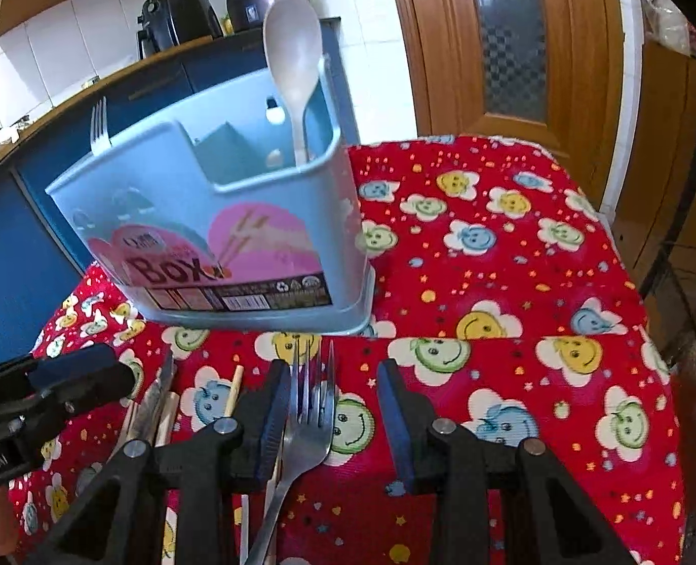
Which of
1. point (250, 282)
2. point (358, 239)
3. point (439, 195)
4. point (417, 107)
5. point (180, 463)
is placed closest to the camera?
point (180, 463)

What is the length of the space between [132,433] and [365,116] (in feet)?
4.75

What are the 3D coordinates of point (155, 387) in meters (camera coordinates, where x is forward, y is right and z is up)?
(0.153, -0.115, -0.063)

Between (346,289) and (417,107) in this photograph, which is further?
(417,107)

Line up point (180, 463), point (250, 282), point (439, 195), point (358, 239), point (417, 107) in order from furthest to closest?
point (417, 107)
point (439, 195)
point (358, 239)
point (250, 282)
point (180, 463)

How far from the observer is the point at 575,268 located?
0.561 feet

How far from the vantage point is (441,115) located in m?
1.12

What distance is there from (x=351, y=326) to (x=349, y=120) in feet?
4.35

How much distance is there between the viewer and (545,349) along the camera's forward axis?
128mm

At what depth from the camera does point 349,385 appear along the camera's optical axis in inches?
5.57

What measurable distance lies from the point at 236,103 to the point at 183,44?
0.69 m

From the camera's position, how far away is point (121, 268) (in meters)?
0.16

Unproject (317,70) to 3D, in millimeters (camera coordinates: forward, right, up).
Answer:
(116, -12, 96)

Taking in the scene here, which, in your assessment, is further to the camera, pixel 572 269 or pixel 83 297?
pixel 83 297

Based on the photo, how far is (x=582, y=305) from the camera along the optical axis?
0.497 ft

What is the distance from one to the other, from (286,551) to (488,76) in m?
1.34

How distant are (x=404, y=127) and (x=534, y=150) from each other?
3.674ft

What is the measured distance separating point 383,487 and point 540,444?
72 mm

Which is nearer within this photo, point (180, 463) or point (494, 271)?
point (180, 463)

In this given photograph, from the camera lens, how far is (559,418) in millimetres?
106

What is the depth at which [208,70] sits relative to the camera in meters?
0.61

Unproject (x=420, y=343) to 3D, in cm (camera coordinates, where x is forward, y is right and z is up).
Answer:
(14.7, 3.5, -2.9)

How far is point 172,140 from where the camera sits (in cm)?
9.4
